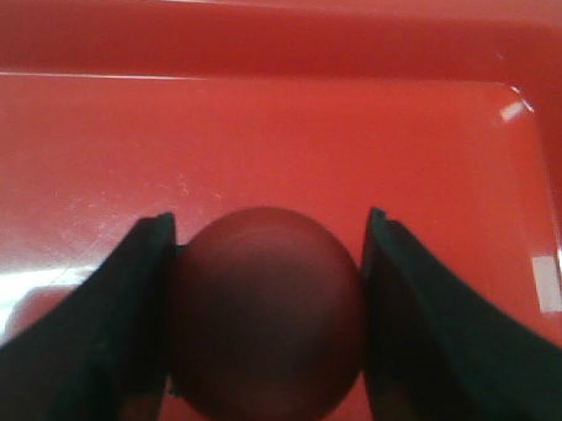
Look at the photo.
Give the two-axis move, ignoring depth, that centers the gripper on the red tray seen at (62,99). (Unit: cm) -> Left 5.8 cm / up 1.6 cm
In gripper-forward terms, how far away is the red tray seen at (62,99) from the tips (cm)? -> 7.2 cm
